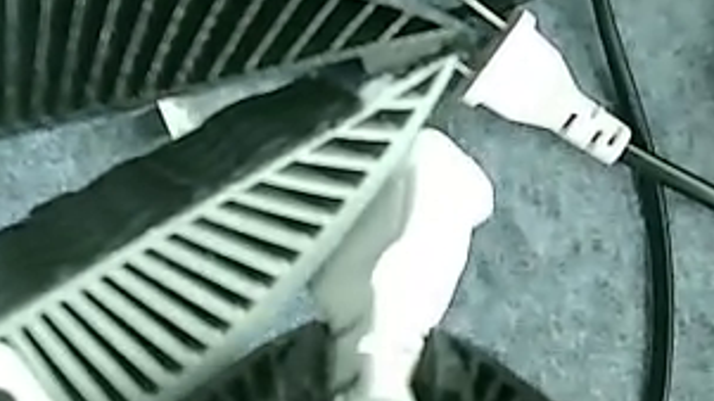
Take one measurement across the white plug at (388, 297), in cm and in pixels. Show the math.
Physical span: about 1.6 cm
Edge pixels: (319, 274), (443, 316)
Span in the image = sqrt((443 - 319)^2 + (316 - 274)^2) = 131 px
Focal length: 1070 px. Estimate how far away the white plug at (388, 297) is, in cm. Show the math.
Depth = focal length * physical span / span in the image = 1070 * 1.6 / 131 = 13.1 cm
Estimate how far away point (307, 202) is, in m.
0.122
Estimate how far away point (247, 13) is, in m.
0.112
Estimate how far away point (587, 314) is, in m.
0.251
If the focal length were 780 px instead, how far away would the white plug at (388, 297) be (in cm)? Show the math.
Depth = focal length * physical span / span in the image = 780 * 1.6 / 131 = 9.5 cm
